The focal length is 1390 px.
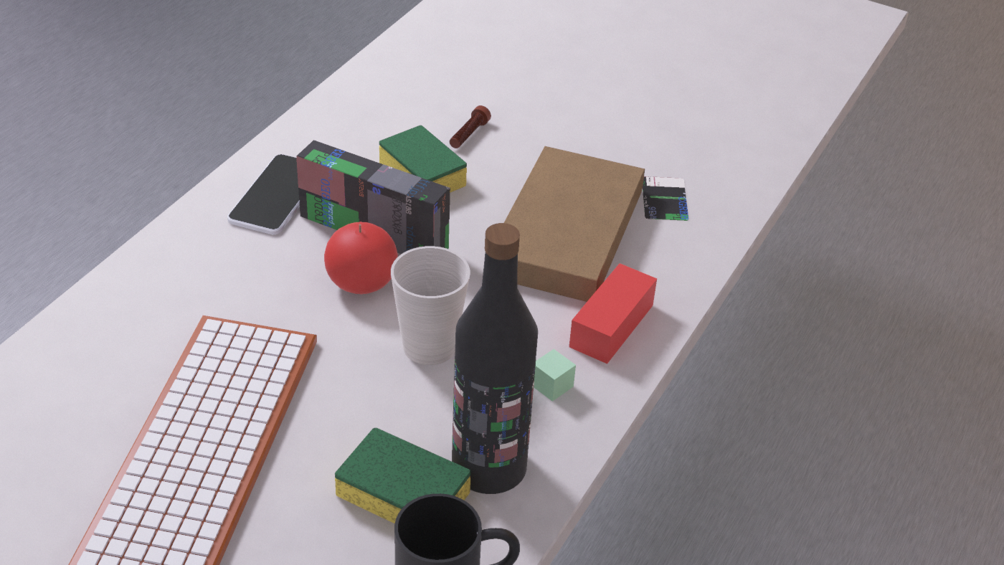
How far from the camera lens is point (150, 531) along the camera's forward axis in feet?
4.268

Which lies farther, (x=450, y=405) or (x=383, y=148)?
(x=383, y=148)

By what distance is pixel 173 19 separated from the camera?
10.946 ft

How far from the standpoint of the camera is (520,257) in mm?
1593

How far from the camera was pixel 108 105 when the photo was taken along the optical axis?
120.32 inches

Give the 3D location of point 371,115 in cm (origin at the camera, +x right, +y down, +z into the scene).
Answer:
(-17.3, -22.3, 185.5)

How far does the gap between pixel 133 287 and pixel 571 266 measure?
497 mm

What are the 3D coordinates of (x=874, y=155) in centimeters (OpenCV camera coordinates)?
(81.3, -27.8, 304.2)

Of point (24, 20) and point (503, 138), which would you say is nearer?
point (503, 138)

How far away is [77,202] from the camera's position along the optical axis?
110.11 inches

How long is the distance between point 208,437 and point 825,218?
5.845 feet

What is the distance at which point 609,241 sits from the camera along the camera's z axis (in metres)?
1.620

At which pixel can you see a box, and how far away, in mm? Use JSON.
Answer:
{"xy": [572, 221], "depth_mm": 1646}

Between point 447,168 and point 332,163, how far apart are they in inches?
6.32

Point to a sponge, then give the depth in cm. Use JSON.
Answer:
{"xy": [424, 158], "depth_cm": 172.7}

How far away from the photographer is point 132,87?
311.0 cm

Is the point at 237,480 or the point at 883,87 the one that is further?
the point at 883,87

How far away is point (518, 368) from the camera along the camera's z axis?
126.8 centimetres

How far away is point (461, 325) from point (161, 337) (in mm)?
420
